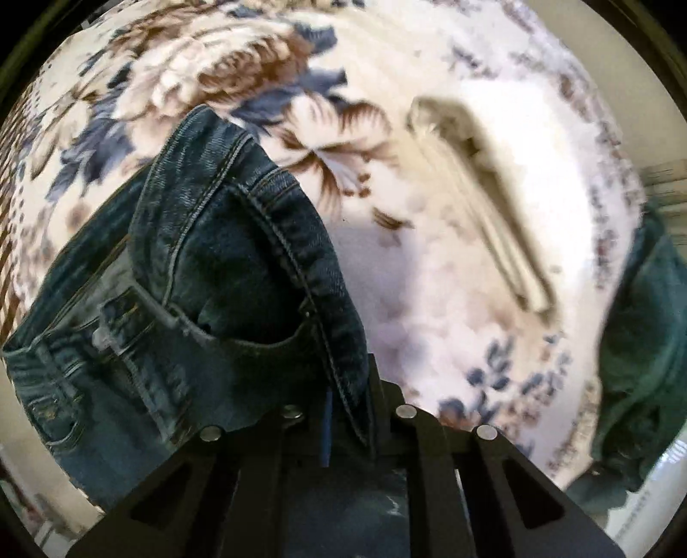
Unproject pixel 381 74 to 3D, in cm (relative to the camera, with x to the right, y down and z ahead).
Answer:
(4.3, -25.8, 23.2)

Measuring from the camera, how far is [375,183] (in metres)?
0.24

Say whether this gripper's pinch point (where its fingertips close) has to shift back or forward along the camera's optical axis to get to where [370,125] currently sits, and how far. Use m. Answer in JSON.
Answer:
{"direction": "forward", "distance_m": 0.101}

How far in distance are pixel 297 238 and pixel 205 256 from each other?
0.05m

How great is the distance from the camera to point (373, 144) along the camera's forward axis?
0.770 feet

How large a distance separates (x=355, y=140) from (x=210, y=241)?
7.56 inches

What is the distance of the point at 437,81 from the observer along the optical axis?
0.815 ft

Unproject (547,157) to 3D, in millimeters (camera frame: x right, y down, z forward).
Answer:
(336, -219, 292)

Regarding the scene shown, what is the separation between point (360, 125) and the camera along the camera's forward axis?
0.23m

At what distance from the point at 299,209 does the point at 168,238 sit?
0.07 m

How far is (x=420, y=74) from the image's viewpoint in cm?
24.3

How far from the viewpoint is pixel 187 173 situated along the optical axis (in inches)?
4.04

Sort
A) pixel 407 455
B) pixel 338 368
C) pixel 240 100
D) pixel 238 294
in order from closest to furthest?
pixel 407 455, pixel 338 368, pixel 238 294, pixel 240 100

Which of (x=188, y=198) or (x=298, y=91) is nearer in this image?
(x=188, y=198)

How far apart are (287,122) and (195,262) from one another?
7.30 inches

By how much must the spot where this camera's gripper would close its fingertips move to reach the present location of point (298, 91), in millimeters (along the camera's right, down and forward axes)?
(-51, -245, 84)

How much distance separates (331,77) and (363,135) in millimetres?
89

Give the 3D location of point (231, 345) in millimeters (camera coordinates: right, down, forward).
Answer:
(-55, 27, 115)

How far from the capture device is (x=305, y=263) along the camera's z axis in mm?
96

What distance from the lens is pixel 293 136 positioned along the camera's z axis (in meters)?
0.22

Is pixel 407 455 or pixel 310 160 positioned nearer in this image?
pixel 407 455

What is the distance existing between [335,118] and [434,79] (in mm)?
166

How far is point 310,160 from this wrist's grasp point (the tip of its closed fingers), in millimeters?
185

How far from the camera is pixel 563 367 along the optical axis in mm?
337

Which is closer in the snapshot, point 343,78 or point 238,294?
point 238,294

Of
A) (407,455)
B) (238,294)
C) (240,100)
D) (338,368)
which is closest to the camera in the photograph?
(407,455)
